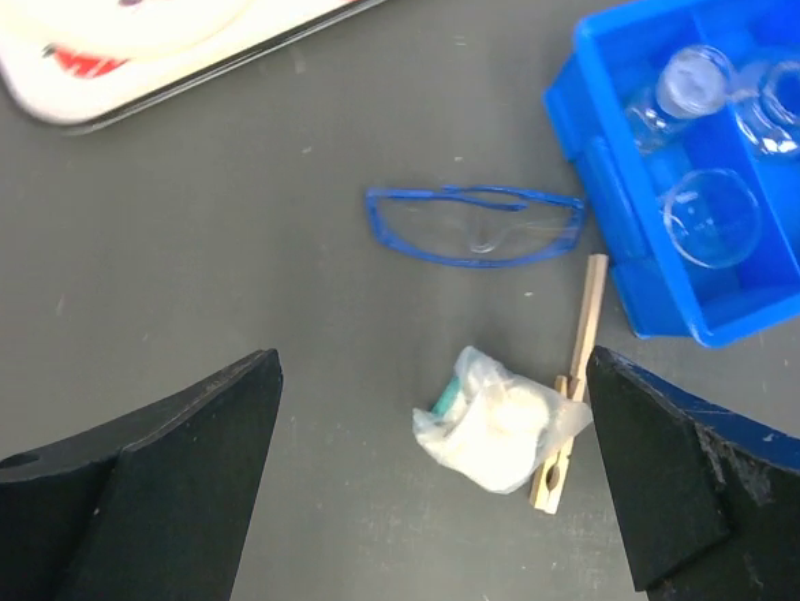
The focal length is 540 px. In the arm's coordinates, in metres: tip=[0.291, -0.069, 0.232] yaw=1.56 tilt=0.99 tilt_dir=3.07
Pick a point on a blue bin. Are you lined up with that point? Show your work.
Blue bin: at (743, 10)
Where the gripper would land if lowered straight down: (404, 360)
Offset right in the picture ≈ 0.221 m
Offset up in the picture ≈ 0.230 m
Picture right, in the arm's axes = (cos(yaw), sin(yaw)) = (cos(1.56), sin(1.56)) = (0.011, 1.000)
Picture up, in the arm's axes = (-sin(yaw), cos(yaw)) = (-1.000, 0.011)
Move = offset right * picture right + offset up * picture up = 0.221 * (0.011, 1.000) + 0.230 * (-1.000, 0.011) = (-0.228, 0.224) m
New position = tip + move = (0.291, -0.069) + (-0.228, 0.224) = (0.063, 0.155) m
Distance to move = sqrt((-0.228)^2 + 0.224^2) = 0.320 m
Lined up (within 0.02 m)? 0.320 >= 0.02, so no
